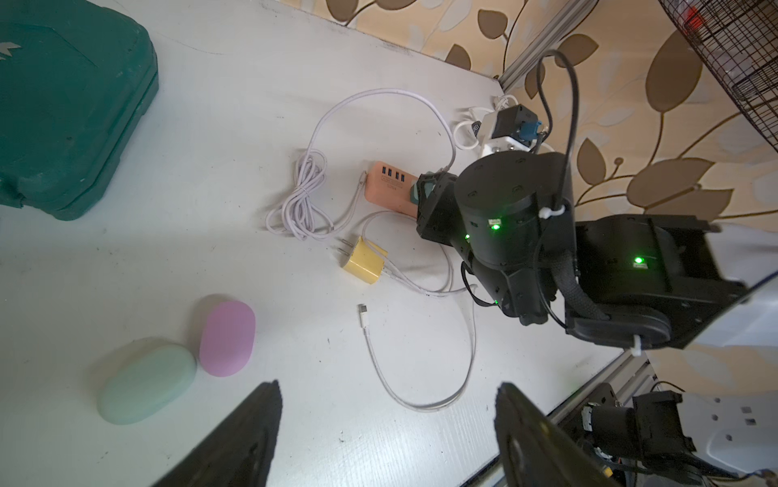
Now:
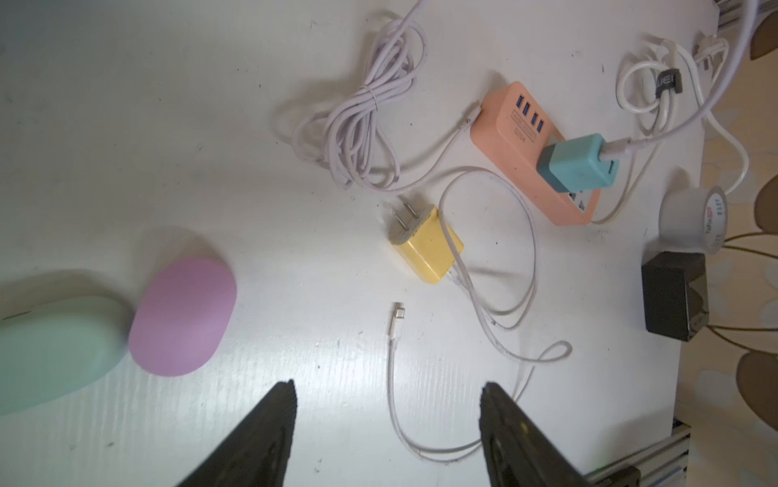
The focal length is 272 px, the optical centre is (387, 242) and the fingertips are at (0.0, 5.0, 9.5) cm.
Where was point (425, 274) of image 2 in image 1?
[368, 278]
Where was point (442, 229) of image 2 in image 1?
[368, 245]
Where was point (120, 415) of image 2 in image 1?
[202, 409]
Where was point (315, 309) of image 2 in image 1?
[306, 322]
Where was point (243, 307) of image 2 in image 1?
[260, 332]
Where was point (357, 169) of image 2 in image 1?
[307, 229]
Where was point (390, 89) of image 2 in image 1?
[311, 183]
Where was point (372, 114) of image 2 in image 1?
[306, 199]
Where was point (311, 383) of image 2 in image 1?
[317, 374]
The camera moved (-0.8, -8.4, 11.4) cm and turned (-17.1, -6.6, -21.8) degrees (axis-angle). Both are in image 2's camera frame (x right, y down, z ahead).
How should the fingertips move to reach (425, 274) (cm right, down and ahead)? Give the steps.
In image 1: (368, 278)
Lens distortion: small
Corrected for the turn = (368, 278) rotated by (17.1, 6.6, 21.8) degrees = (402, 194)
Parallax in y = 194 - 274 = -80 px
Pixels from centre = 194 - 242 = -48 px
Depth = (focal length * move down - pixels from centre * move ahead) / parallax = (272 * (-8.4) - (-48) * 11.4) / (-80) = (-2284.8 - (-547.2)) / (-80) = -1737.6 / (-80) = 21.7 cm
Right of the camera = (x - centre x) * depth / focal length = (425 - 387) * 21.7 / 272 = 3.0 cm
Down from the camera = (y - centre y) * depth / focal length = (274 - 242) * 21.7 / 272 = 2.6 cm
From the fingertips = (right, down, depth) - fingertips = (3.0, 2.6, 21.7) - (0.0, 5.0, 9.5) = (3.0, -2.4, 12.2) cm
If I closed now, would that point be between the fingertips? no
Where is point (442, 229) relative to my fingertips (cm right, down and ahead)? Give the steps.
In image 1: (368, 245)
Lens distortion: small
Corrected for the turn = (368, 245) rotated by (17.1, 6.6, 21.8) degrees = (415, 162)
Parallax in y = 162 - 229 = -67 px
Pixels from centre = 162 - 242 = -80 px
Depth = (focal length * move down - pixels from centre * move ahead) / parallax = (272 * (-8.4) - (-80) * 11.4) / (-67) = (-2284.8 - (-912)) / (-67) = -1372.8 / (-67) = 20.5 cm
Right of the camera = (x - centre x) * depth / focal length = (442 - 387) * 20.5 / 272 = 4.1 cm
Down from the camera = (y - centre y) * depth / focal length = (229 - 242) * 20.5 / 272 = -1.0 cm
From the fingertips = (right, down, depth) - fingertips = (4.1, -1.0, 20.5) - (0.0, 5.0, 9.5) = (4.1, -6.0, 11.0) cm
If I closed now, would that point be between the fingertips? no
